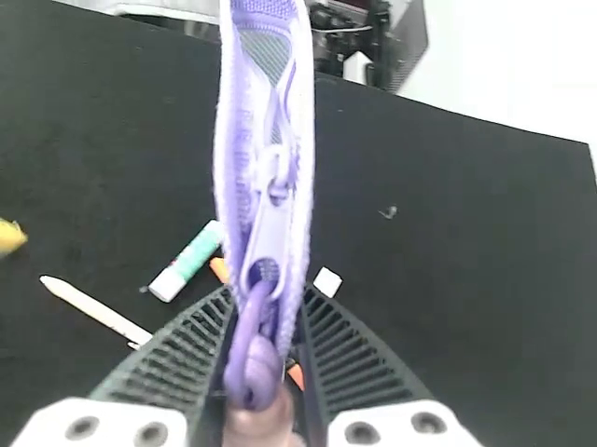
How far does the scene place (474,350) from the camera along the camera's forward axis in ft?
1.326

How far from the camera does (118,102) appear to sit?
1.397 ft

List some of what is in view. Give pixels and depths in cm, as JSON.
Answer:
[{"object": "small white scrap", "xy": [326, 281], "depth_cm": 39.7}]

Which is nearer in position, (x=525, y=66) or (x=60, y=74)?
(x=60, y=74)

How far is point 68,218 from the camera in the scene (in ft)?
1.194

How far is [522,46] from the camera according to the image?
2.238 ft

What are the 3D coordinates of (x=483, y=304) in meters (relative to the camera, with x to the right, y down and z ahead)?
(0.192, 0.087, 0.428)

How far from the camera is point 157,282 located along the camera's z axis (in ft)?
1.138

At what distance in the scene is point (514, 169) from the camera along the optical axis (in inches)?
20.38

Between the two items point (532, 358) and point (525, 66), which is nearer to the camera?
point (532, 358)

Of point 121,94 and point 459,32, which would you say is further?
point 459,32

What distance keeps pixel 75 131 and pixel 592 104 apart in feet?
1.996

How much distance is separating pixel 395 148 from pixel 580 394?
0.310 meters

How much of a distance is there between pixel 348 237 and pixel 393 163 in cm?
11.4

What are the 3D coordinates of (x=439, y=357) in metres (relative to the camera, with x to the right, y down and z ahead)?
(0.136, 0.128, 0.393)

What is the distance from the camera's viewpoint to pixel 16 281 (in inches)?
13.07

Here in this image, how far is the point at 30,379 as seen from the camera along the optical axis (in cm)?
30.6

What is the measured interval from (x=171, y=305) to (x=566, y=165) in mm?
509
